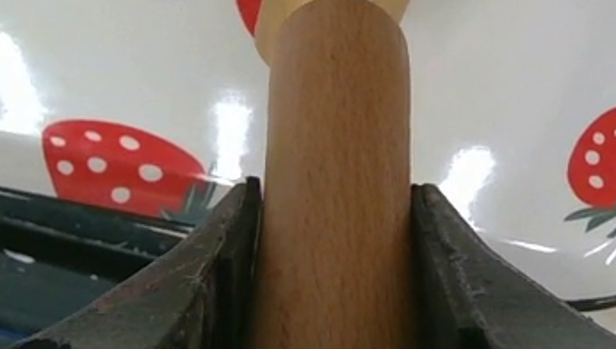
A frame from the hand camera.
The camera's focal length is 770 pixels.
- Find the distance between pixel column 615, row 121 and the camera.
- It's about 26.5 cm away.
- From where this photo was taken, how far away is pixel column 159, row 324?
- I'd estimate 8.4 cm.
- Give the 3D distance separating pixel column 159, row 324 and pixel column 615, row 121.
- Just about 22.2 cm.
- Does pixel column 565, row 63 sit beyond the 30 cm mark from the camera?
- Nope.
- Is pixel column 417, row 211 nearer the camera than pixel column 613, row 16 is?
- Yep.
